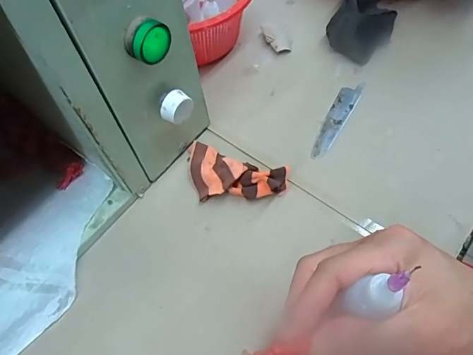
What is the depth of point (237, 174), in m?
0.345
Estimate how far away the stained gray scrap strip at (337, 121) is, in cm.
40.1
